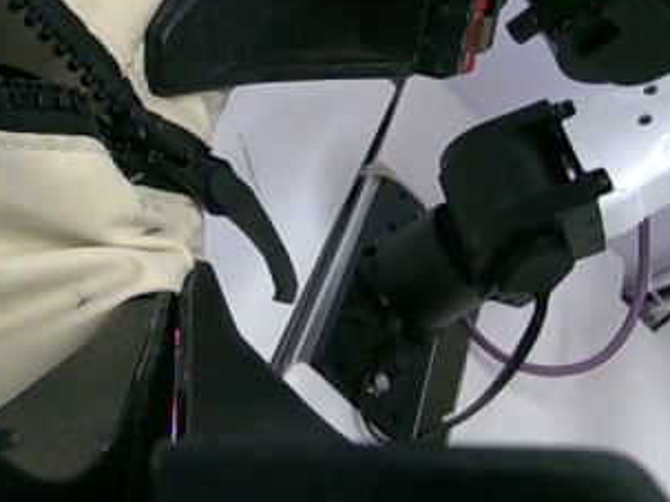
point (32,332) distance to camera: 12.6 cm
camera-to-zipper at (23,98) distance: 12.8 cm
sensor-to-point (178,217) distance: 15.1 cm
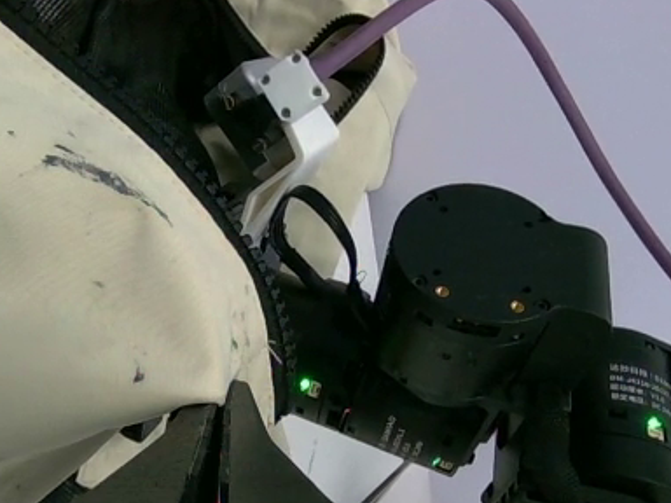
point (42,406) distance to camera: 11.8 cm
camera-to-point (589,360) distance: 23.2 cm
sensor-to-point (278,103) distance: 24.8 cm
